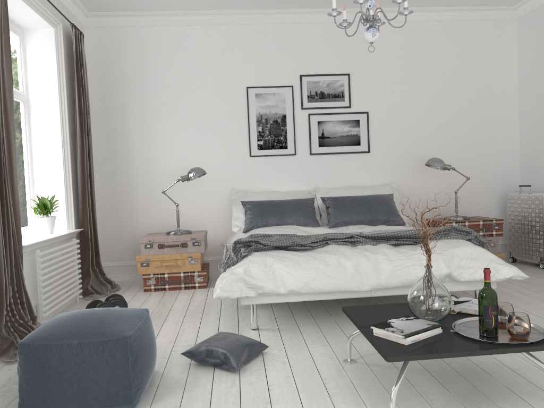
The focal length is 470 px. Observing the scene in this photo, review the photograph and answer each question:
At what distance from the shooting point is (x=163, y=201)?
17.9 feet

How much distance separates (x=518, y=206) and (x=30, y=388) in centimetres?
509

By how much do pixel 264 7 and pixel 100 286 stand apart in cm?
350

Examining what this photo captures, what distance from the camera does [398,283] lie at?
326 centimetres

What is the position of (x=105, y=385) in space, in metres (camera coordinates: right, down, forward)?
(-0.76, 0.83, 2.15)

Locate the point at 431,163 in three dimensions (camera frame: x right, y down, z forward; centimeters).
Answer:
(174, -44, 515)

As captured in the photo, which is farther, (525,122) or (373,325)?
(525,122)

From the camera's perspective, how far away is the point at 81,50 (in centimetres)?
483

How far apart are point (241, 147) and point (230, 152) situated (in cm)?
15

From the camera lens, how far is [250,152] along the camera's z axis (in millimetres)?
5496

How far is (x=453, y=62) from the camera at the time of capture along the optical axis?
18.6ft

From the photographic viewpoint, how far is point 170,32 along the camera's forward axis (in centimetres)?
539

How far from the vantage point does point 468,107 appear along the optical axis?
5697 millimetres

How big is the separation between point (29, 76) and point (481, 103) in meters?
5.00

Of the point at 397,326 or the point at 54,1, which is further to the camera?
the point at 54,1

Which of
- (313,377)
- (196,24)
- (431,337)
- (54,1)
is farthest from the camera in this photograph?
(196,24)

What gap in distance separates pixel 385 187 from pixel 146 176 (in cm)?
276

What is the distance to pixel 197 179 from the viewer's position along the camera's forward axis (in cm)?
548

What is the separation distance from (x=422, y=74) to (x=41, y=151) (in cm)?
430

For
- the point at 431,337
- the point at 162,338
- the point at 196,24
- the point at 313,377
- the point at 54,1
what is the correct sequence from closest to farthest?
the point at 431,337, the point at 313,377, the point at 162,338, the point at 54,1, the point at 196,24

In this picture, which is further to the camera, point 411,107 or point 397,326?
point 411,107

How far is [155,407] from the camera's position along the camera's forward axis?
2.25 meters

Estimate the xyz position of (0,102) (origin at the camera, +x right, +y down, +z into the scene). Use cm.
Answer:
(-182, -68, 316)
